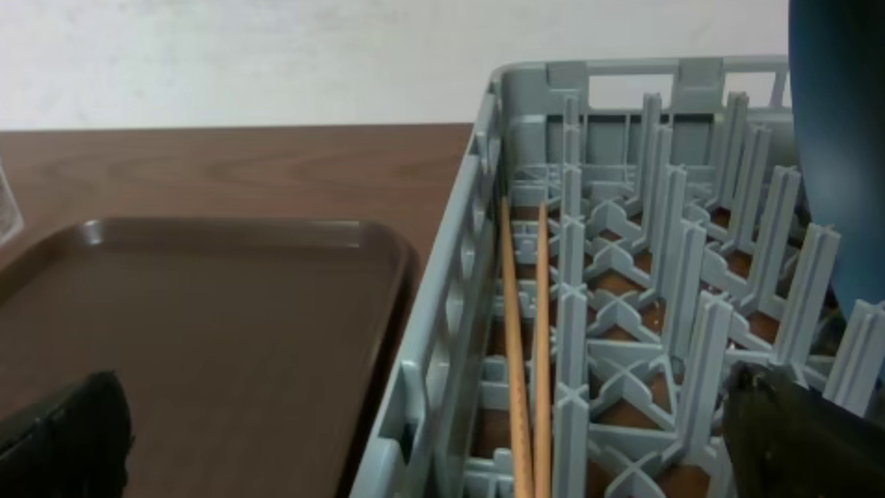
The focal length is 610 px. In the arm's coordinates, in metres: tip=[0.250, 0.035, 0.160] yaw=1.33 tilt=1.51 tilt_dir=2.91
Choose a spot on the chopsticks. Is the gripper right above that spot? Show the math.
Chopsticks: pixel (543, 355)
Where the gripper would land: below the picture
Offset right in the picture ≈ 0.048 m
Offset up in the picture ≈ 0.172 m
Picture right, in the arm's axes = (cos(yaw), sin(yaw)) = (cos(1.33), sin(1.33)) = (0.238, 0.971)
Picture up, in the arm's axes = (-sin(yaw), cos(yaw)) = (-0.971, 0.238)
Move = offset right × picture right + offset up × picture up = 0.048 × (0.238, 0.971) + 0.172 × (-0.971, 0.238) = (-0.156, 0.088) m
New position = tip + move = (0.250, 0.035) + (-0.156, 0.088) = (0.094, 0.123) m
Length of the move = √((-0.156)² + 0.088²) = 0.179 m
Lined up (within 0.02 m)? 0.179 ≥ 0.02, so no
